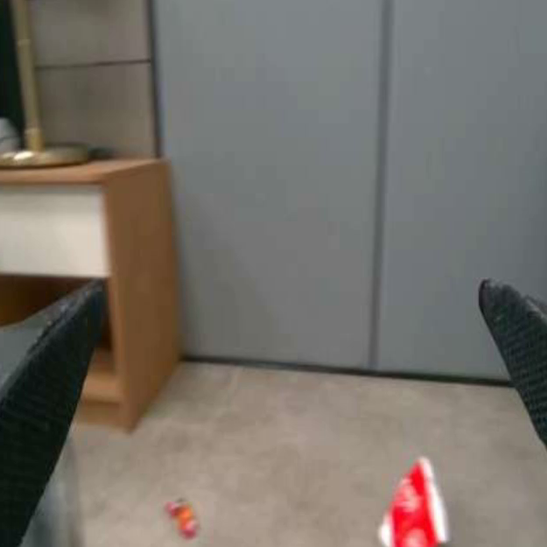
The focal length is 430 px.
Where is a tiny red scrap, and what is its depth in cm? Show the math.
Location: (181, 518)
Edges: (174, 501), (194, 536)
Size in pixels = sqrt((194 - 174)^2 + (536 - 501)^2) = 40 px
True size: about 7.2 cm
Depth = focal length * true size / size in pixels = 430 * 7.2 / 40 = 77.4 cm
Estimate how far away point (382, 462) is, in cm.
89.1
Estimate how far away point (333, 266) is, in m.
1.14
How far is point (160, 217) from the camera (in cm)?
110.6
